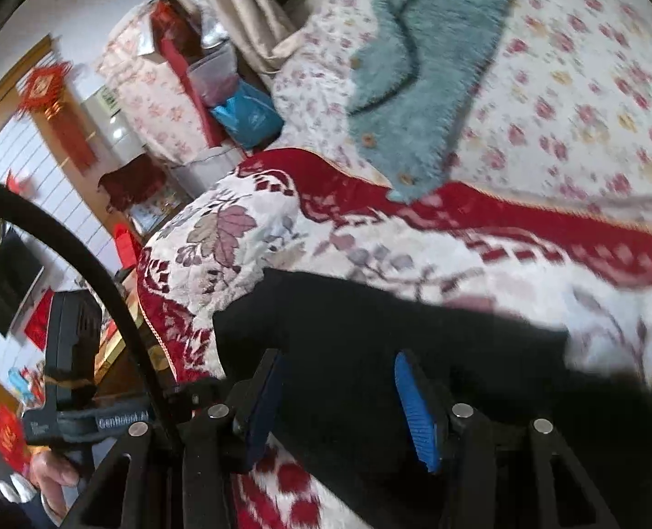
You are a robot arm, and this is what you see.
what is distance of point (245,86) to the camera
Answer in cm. 89.8 cm.
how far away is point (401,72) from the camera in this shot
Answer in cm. 37.4 cm.
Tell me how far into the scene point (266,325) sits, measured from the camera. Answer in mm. 244 mm.
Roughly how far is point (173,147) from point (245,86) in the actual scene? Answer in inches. 26.5 in.
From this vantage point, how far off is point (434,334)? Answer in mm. 174 mm.
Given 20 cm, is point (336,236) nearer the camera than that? Nope.
